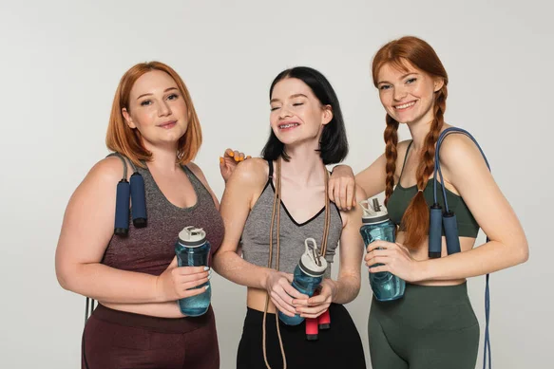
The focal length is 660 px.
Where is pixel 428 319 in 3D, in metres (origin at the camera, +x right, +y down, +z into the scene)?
(0.58, 0.52, 2.54)

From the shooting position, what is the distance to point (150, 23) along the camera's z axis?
4.62 meters

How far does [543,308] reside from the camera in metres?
4.81

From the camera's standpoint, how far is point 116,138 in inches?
100

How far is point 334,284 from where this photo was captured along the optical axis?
99.1 inches

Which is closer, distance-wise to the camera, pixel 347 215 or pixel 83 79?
pixel 347 215

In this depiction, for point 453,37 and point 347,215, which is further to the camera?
point 453,37

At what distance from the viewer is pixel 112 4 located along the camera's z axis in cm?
456

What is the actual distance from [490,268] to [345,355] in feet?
2.15

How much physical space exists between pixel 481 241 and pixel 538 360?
94cm

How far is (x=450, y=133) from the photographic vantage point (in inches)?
99.8

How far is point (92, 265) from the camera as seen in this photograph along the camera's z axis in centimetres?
235

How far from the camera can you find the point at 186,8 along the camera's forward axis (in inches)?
184

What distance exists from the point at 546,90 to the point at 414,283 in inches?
115

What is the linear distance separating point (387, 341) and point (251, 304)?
0.57m

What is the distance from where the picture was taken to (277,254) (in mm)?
2612

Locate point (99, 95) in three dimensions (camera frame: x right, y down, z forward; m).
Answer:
(-1.22, -0.62, 4.55)

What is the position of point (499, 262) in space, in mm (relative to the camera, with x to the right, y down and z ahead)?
(824, 289, 2446)

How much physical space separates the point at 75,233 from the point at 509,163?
139 inches

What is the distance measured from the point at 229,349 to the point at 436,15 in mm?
2813

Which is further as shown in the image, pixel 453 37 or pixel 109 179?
pixel 453 37
